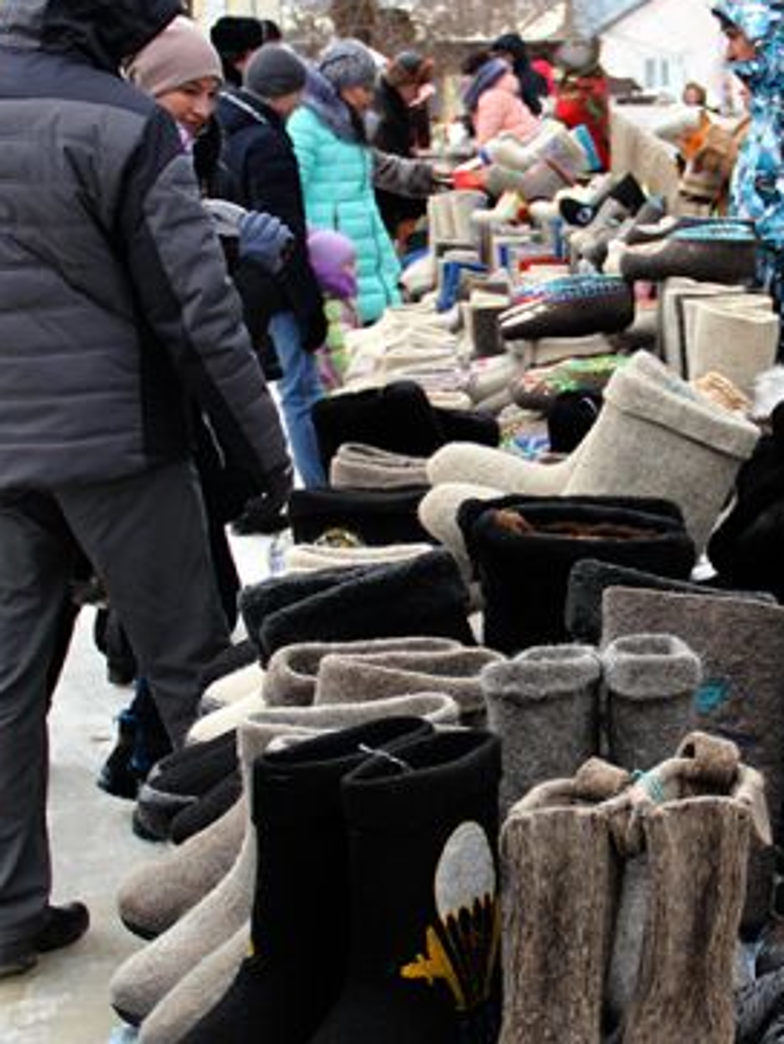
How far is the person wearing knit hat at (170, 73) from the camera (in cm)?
431.6
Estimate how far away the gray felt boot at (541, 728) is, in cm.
215.8
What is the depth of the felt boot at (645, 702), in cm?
219.1
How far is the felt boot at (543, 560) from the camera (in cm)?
271.9
